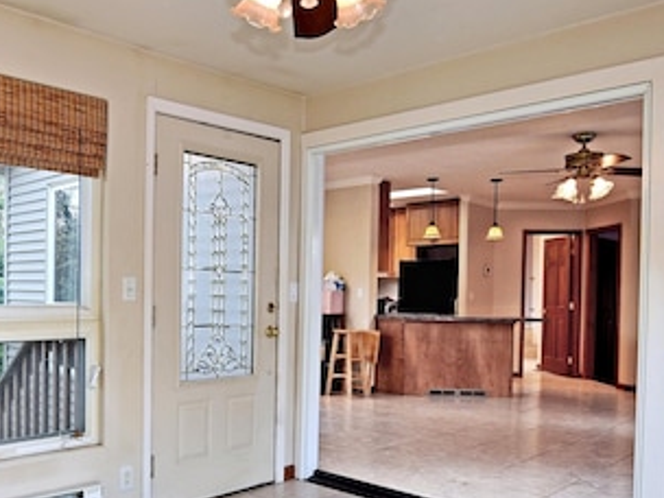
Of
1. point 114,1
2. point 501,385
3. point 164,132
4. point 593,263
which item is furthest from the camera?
point 593,263

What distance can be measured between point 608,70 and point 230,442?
2668mm

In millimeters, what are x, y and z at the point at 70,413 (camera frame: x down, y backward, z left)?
(803, -3026, 1274)

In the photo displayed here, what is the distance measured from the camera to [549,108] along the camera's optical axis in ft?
11.3

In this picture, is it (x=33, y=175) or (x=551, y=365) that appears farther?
(x=551, y=365)

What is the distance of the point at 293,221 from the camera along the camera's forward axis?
4.25 metres

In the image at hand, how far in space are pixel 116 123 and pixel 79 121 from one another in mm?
220

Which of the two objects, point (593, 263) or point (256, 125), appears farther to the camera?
point (593, 263)

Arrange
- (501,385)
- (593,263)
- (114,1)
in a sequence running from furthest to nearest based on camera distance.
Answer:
(593,263), (501,385), (114,1)

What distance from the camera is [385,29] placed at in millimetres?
3302

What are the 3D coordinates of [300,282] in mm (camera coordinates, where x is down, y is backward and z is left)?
(224, -4307, 227)

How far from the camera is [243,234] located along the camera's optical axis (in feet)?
13.0

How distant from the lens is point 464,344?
825cm

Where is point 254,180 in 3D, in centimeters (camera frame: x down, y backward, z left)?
(-41, -403, 49)

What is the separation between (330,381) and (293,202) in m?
4.04

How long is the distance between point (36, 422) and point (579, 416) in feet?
18.4

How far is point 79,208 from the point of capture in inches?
123

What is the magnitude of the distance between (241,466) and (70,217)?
1806mm

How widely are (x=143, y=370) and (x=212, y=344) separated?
21.5 inches

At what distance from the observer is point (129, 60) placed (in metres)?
3.33

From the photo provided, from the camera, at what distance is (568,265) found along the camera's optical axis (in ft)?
34.2

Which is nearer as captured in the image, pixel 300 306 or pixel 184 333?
pixel 184 333

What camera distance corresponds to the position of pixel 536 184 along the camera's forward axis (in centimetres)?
861
